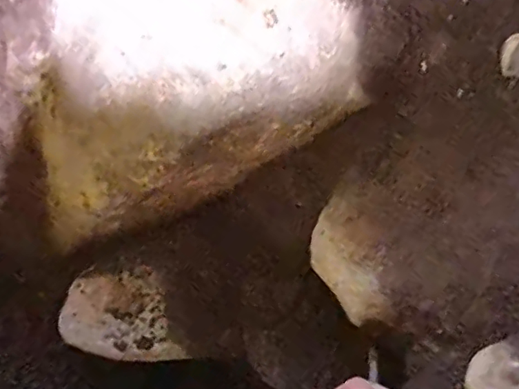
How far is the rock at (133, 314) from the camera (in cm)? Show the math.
Edges: (60, 337), (179, 338)
Physical size ≈ 10.7 cm
Size in the image = √((179 − 60)² + (338 − 337)²) = 119 px
Focal length ≈ 550 px
Distance from the camera = focal length × physical size ÷ size in the image = 550 × 10.7 ÷ 119 = 49.5 cm
